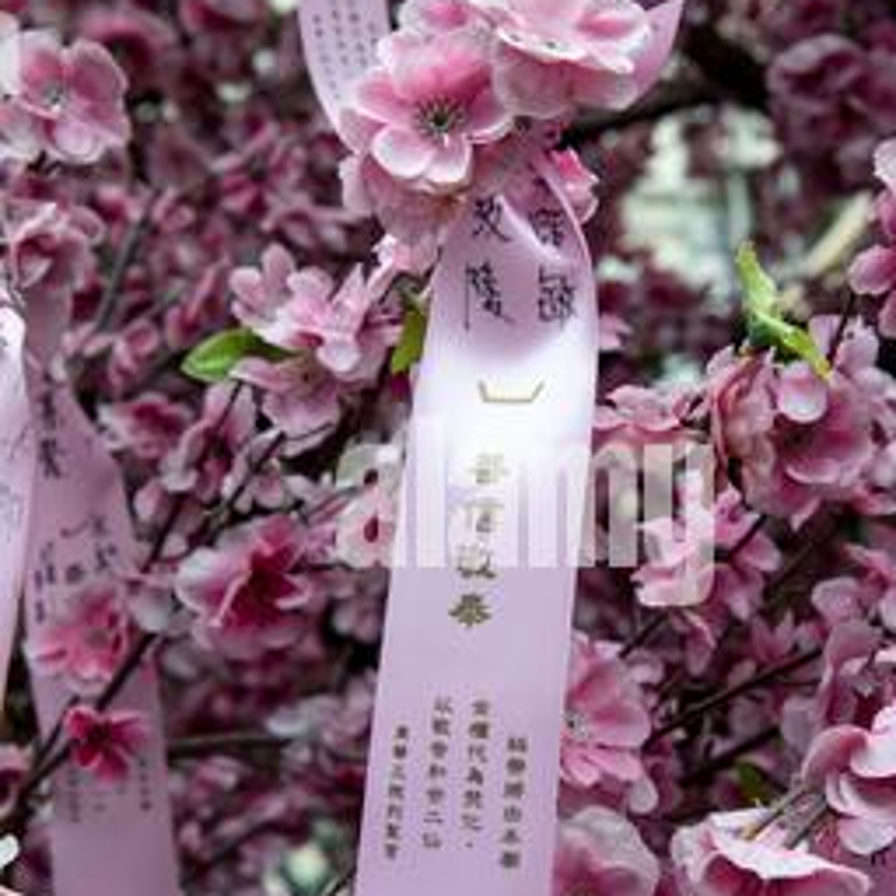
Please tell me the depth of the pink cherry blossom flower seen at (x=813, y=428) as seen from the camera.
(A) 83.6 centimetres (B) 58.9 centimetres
A
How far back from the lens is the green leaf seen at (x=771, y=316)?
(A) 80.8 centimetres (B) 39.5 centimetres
A
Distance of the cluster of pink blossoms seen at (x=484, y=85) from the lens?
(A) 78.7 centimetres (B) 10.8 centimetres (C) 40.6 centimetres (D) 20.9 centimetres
A
